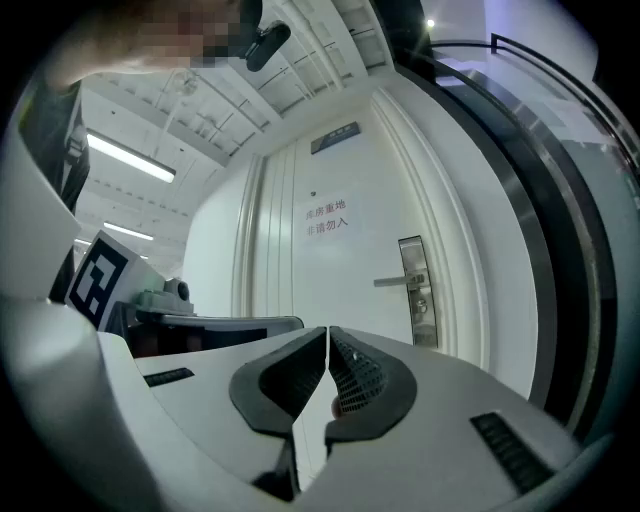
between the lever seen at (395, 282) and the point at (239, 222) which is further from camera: point at (239, 222)
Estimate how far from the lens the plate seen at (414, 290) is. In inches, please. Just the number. 14.8
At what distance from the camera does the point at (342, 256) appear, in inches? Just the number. 20.5
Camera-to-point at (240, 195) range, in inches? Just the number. 39.0
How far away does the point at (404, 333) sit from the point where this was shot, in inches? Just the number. 14.5
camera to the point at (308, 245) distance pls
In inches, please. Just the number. 23.8
